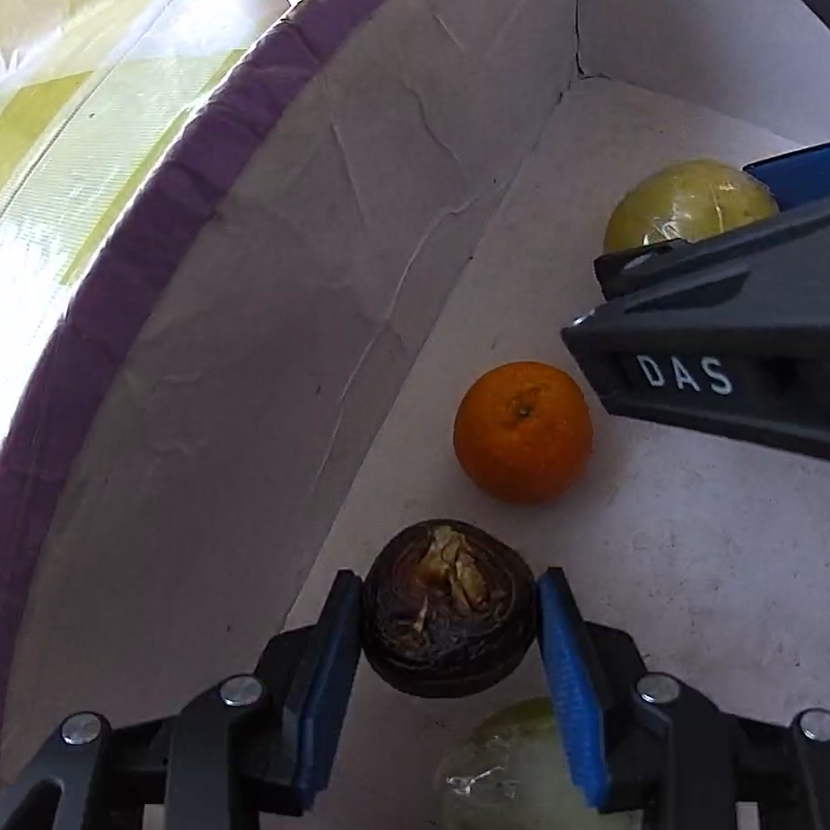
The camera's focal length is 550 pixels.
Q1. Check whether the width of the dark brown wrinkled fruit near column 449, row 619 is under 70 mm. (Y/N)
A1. Y

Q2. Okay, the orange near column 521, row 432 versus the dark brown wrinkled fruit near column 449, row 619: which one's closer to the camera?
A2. dark brown wrinkled fruit

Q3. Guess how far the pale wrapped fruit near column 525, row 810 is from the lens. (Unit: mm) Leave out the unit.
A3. 108

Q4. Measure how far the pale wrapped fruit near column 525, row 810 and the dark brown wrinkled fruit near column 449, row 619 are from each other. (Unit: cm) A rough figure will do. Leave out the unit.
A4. 5

